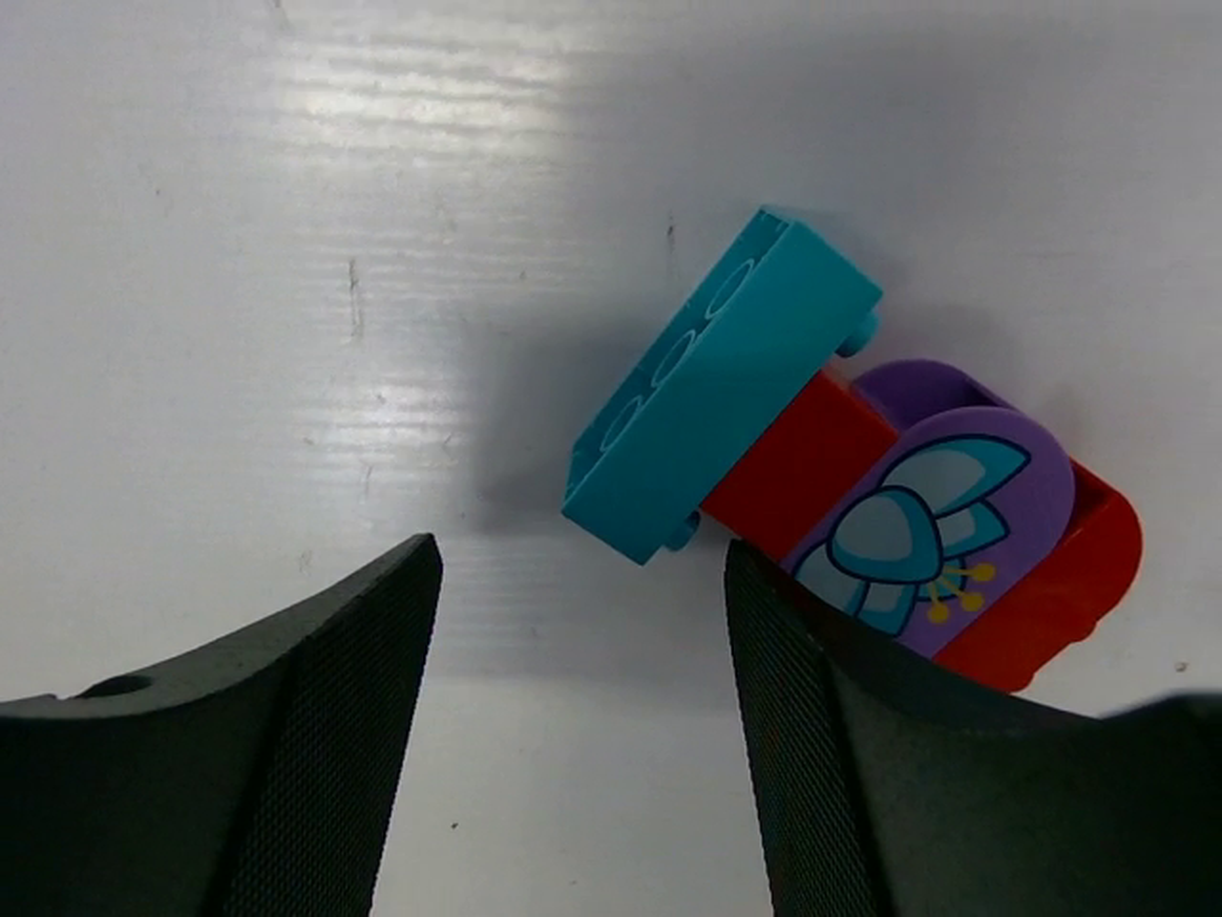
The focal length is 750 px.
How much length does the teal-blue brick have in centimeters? About 6.2cm
